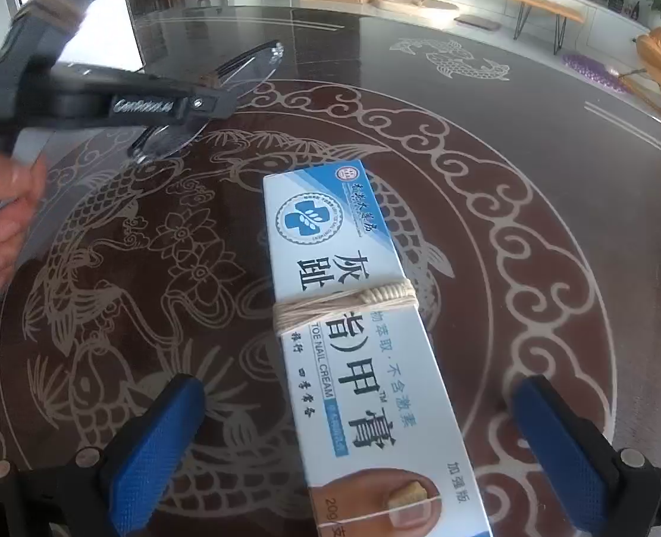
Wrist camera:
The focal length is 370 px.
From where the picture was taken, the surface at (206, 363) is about 12.3 cm away.
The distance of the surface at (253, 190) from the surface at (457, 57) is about 23.7 cm.
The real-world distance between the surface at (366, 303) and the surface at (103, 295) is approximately 12.0 cm.
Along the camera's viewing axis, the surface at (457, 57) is 27.6 cm out.
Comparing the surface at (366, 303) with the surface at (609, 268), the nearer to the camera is the surface at (366, 303).
